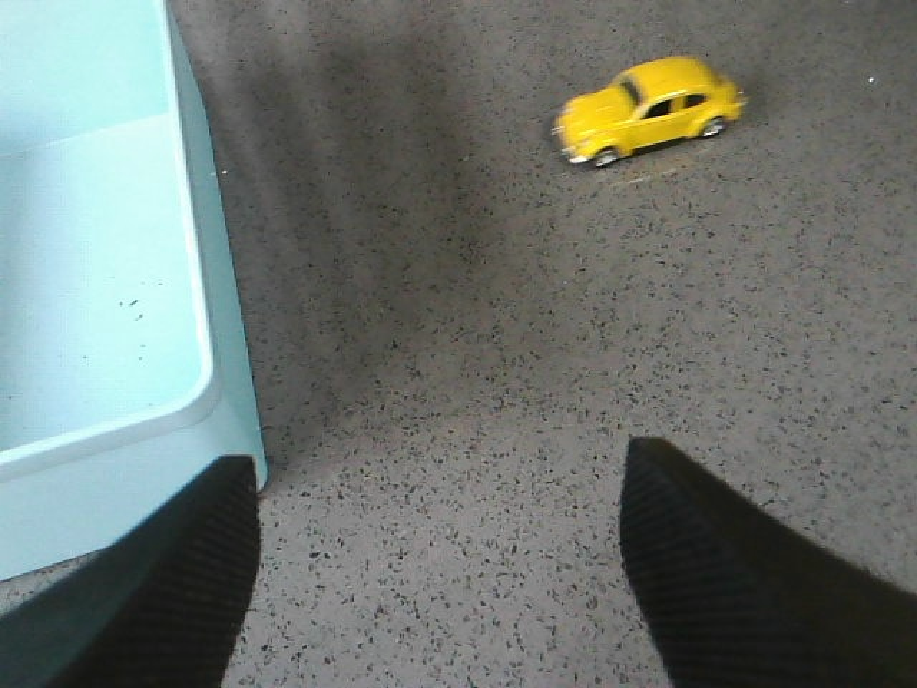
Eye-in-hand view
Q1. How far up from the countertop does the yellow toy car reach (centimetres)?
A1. 4.5

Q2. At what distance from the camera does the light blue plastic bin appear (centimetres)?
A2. 36.6

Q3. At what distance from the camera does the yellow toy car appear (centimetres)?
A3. 40.4

